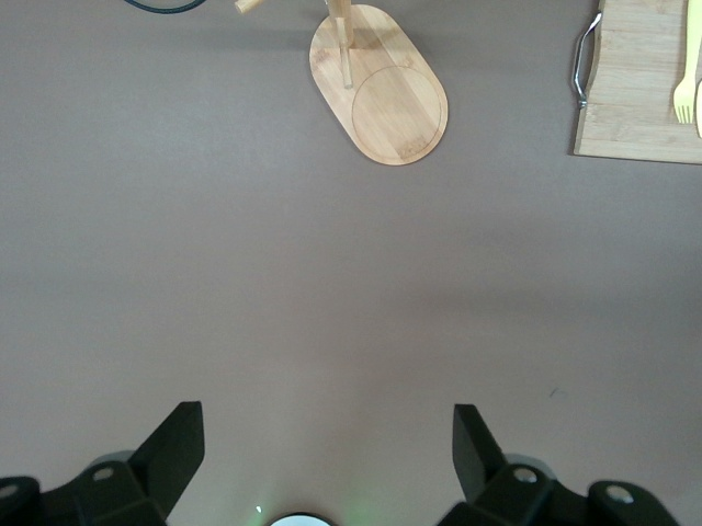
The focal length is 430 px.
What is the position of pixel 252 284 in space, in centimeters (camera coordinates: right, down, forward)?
(-15.1, 2.5, 63.0)

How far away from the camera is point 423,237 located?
61.2cm

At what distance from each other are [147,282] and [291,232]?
23.0 cm

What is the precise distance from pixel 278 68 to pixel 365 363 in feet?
1.444

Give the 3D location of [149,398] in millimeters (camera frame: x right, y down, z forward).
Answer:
(-326, 208, 672)

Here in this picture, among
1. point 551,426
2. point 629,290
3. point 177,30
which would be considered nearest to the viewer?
point 177,30

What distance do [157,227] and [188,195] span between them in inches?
2.63

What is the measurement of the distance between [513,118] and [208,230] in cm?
45.5

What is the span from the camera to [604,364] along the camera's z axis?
0.648 metres

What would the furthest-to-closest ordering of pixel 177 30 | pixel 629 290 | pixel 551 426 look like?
pixel 551 426
pixel 629 290
pixel 177 30

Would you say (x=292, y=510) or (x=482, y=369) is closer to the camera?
(x=482, y=369)

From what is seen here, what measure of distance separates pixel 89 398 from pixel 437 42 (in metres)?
0.745

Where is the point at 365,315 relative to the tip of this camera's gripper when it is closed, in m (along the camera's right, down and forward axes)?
(0.027, 0.009, 0.473)

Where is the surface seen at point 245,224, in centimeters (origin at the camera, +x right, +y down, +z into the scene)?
(-15.7, -6.3, 61.2)

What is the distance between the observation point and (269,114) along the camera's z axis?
0.580 meters

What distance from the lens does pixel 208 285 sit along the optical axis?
0.632 metres

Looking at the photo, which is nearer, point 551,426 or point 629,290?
point 629,290

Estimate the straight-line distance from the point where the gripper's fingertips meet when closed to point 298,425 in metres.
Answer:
0.554

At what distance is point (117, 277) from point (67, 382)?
0.200m

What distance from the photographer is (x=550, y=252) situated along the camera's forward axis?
61.3 centimetres

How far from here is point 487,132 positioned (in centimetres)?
58.0

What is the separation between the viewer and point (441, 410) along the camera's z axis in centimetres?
66.8

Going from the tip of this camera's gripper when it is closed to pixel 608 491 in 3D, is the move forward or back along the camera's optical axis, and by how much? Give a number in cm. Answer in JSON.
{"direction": "back", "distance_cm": 6.5}

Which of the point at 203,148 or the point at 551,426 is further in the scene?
the point at 551,426

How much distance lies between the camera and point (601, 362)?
647 mm

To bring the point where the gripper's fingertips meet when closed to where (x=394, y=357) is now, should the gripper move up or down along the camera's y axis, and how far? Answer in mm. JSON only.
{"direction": "down", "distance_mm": 76}

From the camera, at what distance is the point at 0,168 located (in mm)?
600
